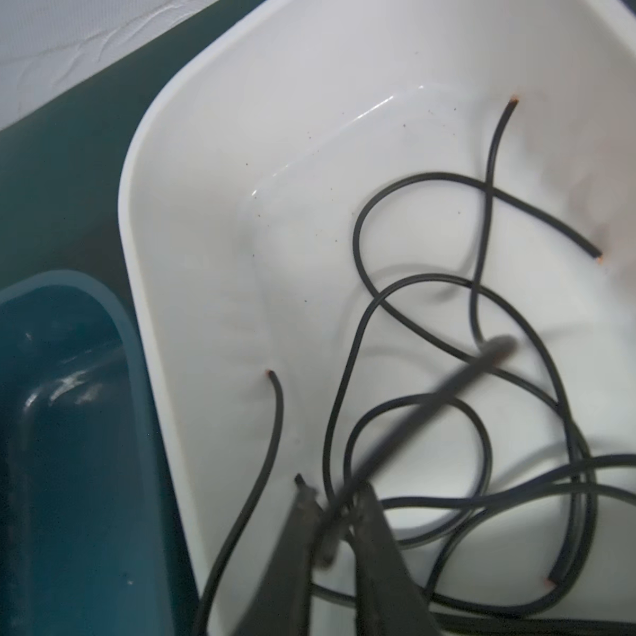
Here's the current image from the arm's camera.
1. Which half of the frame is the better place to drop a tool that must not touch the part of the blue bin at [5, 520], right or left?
Right
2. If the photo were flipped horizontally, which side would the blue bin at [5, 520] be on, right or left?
Right
